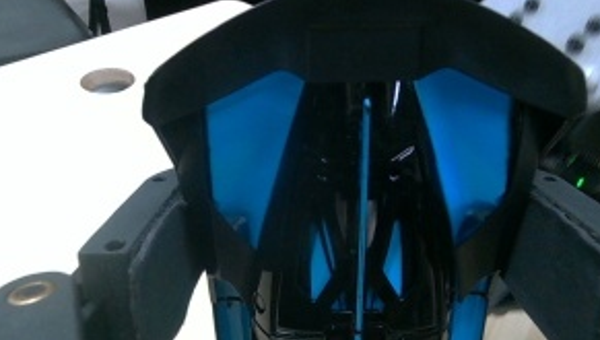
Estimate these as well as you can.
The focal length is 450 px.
Question: From where this photo was taken, how far away is the spot at pixel column 238, row 114?
Answer: 0.074 m

Question: Is the camera closer to the spot at pixel column 165, row 159 than to the spot at pixel column 353, row 186? Write 1 for yes and 0 for no.
Answer: 0

Question: Please tell me the depth of the spot at pixel column 194, row 64 as seen from the camera.
Answer: 0.069 m

Question: In three-dimensional space, how far apart are the spot at pixel column 353, row 186 and the spot at pixel column 460, row 312?
Answer: 0.034 m

